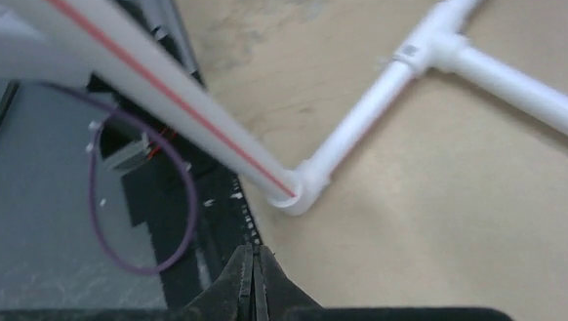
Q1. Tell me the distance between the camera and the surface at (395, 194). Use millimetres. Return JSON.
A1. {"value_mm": 380}

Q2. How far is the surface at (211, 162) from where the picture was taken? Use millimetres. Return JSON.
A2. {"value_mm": 443}

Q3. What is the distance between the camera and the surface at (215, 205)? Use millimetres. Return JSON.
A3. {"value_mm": 432}

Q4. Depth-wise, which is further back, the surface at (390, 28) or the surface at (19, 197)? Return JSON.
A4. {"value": "surface at (19, 197)"}

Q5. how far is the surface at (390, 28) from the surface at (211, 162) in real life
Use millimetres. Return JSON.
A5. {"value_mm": 229}

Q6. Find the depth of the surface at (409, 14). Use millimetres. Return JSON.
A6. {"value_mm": 437}

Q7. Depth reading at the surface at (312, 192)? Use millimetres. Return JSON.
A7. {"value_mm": 379}

